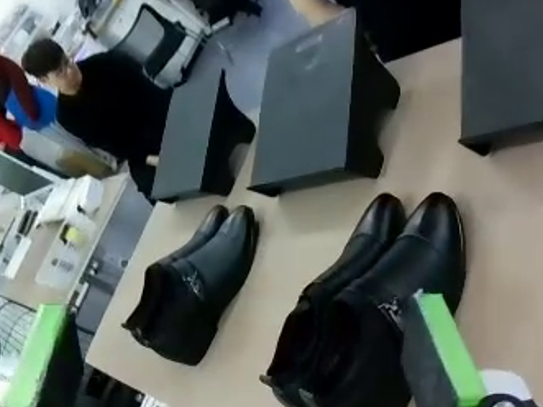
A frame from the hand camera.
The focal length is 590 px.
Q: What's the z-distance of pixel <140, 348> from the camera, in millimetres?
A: 1050
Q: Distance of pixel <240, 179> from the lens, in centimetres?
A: 109.2
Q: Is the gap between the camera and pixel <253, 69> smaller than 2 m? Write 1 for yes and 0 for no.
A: 0
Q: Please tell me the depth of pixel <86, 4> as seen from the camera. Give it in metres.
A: 4.714
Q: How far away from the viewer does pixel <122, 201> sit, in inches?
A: 87.1
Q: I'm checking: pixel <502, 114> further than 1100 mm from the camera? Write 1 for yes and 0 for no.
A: 0
